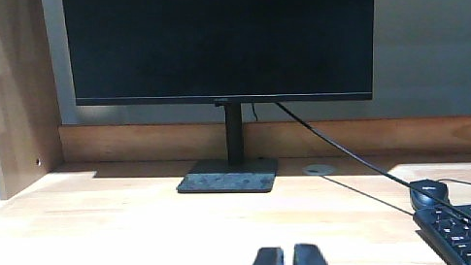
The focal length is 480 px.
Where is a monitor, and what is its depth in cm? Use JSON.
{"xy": [214, 21], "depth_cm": 83.2}
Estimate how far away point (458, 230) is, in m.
0.63
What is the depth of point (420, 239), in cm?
67.5
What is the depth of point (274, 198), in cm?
82.9
